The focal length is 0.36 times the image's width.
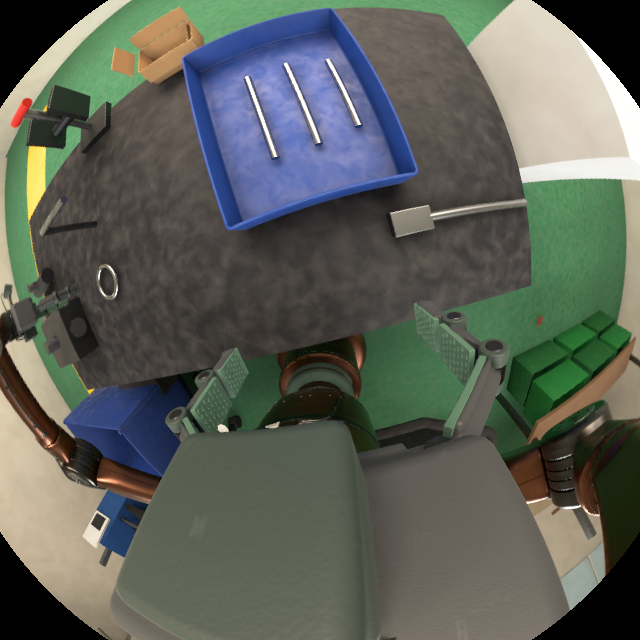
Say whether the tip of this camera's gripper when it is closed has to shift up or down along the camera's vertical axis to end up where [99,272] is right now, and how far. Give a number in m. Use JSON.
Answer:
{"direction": "up", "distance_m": 0.158}

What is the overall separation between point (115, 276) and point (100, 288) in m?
0.099

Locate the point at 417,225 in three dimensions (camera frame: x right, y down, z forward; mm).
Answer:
(193, -187, 404)

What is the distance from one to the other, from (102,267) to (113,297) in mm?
99

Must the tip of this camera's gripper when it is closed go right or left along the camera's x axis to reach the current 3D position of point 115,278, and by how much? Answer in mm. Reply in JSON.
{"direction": "left", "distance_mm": 581}

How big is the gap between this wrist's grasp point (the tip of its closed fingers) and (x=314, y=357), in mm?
787

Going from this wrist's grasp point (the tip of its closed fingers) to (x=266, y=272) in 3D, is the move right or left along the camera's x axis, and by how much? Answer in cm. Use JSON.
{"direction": "left", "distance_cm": 11.9}

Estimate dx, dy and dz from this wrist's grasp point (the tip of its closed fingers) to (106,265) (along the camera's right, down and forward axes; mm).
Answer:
(-616, -172, 277)

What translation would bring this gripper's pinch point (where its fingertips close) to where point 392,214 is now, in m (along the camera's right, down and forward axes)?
(0.134, -0.218, 0.226)

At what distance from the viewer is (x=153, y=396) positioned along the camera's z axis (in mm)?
980

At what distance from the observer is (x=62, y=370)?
1.746 metres

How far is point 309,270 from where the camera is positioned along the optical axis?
1.558 ft

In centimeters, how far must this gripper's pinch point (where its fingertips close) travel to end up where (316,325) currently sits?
34.9

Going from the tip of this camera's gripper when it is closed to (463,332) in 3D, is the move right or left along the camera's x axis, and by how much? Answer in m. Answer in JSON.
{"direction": "right", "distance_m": 0.072}

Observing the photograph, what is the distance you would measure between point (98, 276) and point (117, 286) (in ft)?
0.329

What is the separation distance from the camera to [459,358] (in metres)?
0.102

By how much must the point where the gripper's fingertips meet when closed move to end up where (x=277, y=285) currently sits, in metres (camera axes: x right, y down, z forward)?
(-0.096, -0.090, 0.316)

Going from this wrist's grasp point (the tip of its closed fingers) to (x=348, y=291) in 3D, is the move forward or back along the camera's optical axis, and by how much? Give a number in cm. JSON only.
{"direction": "forward", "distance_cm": 31.9}

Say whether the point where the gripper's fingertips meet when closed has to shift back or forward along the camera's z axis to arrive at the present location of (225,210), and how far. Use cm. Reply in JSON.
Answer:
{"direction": "forward", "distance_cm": 18.5}

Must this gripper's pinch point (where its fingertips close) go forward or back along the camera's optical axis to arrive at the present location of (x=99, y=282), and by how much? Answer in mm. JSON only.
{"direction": "forward", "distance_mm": 299}
